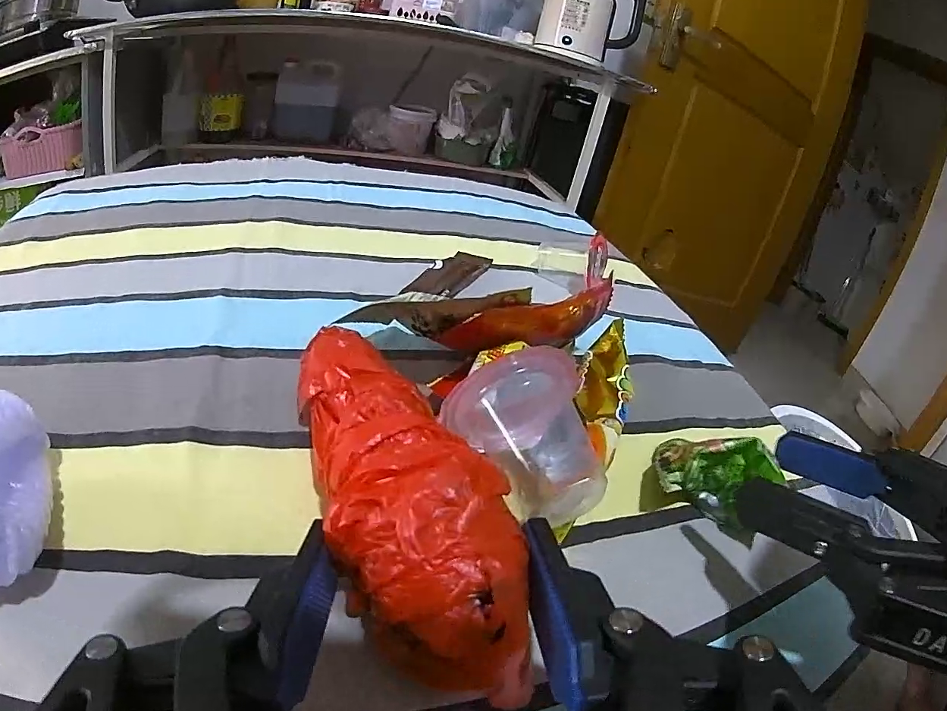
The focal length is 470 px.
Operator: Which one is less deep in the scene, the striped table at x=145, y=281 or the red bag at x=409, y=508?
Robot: That would be the red bag.
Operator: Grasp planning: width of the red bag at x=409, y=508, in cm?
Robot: Roughly 4 centimetres.
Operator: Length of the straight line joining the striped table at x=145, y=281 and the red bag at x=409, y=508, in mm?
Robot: Around 220 millimetres.
